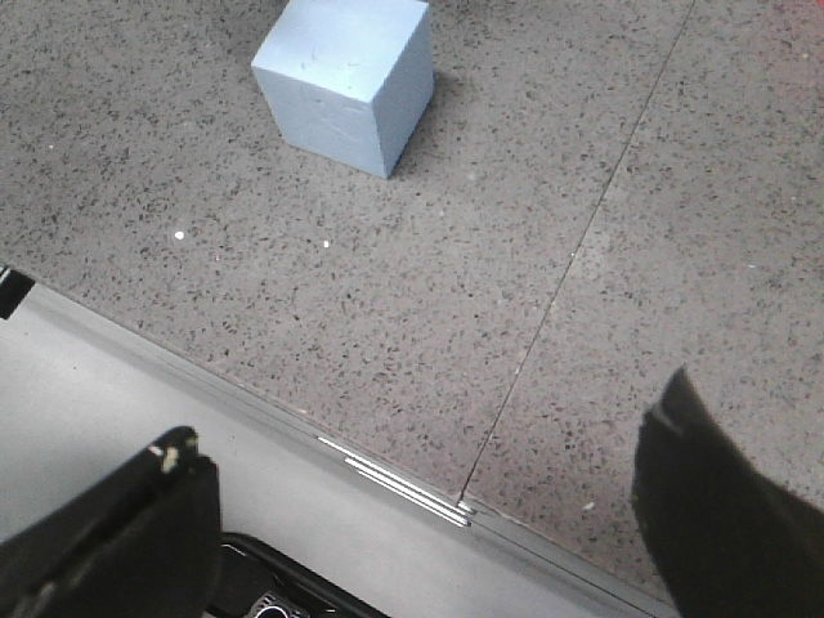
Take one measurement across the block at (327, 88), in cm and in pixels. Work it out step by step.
Actual span ≈ 8.7 cm
Endpoints: (260, 88), (433, 88)
Apparent span = 433 - 260 = 173 px
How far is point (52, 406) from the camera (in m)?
1.21
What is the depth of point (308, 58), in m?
0.28
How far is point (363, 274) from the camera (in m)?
0.30
